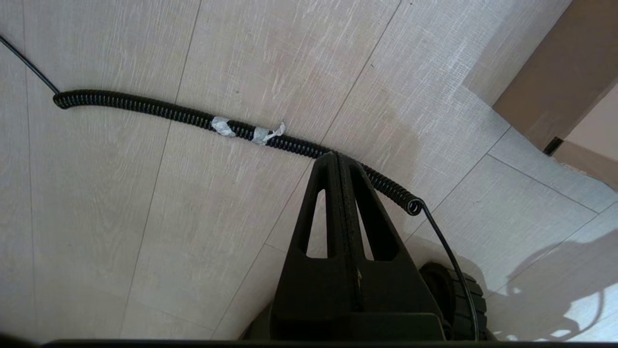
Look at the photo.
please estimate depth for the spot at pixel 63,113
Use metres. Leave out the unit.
0.464

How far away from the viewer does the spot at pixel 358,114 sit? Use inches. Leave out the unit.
16.3

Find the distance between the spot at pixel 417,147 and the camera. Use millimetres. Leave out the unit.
431

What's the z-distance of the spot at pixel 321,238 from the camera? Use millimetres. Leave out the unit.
508

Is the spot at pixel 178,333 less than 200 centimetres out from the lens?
yes

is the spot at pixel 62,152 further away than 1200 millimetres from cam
no

